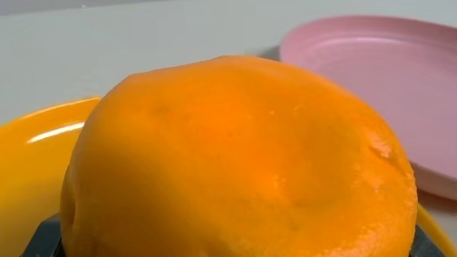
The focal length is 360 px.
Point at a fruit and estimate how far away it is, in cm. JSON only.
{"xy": [240, 223], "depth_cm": 5.4}
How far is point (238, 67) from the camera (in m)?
0.073
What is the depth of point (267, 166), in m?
0.060
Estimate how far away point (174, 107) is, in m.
0.063
